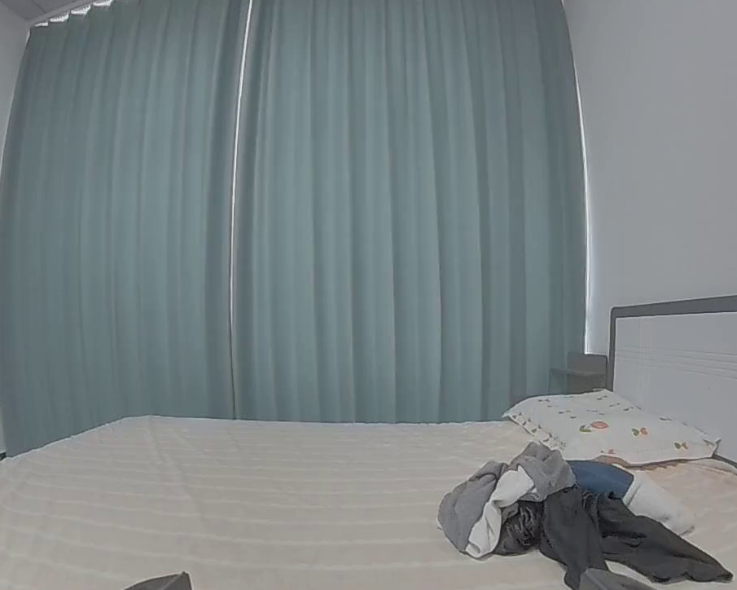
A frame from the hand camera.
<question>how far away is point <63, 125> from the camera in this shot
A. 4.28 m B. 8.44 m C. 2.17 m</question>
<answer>C.</answer>
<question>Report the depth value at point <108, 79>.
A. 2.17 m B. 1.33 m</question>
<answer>A.</answer>
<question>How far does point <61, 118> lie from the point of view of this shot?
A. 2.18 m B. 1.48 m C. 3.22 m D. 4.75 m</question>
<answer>A.</answer>
